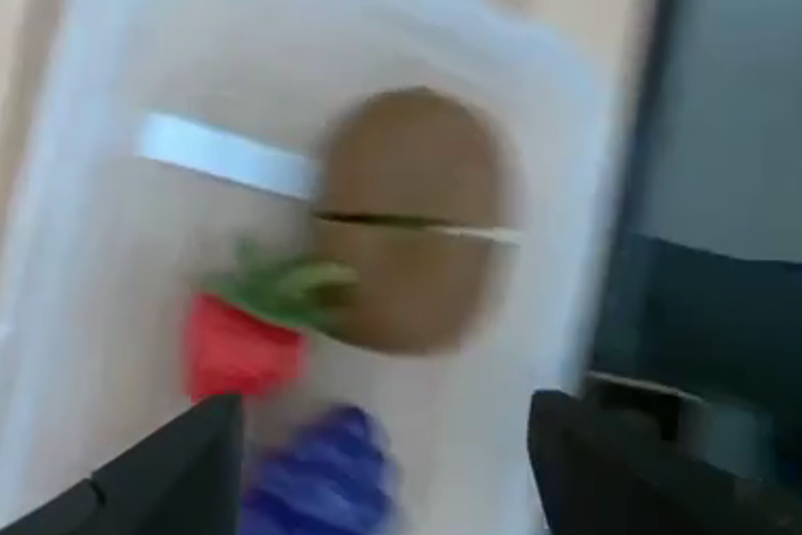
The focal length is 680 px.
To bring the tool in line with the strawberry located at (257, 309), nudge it left.
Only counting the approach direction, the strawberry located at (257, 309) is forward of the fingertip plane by 2.1 in.
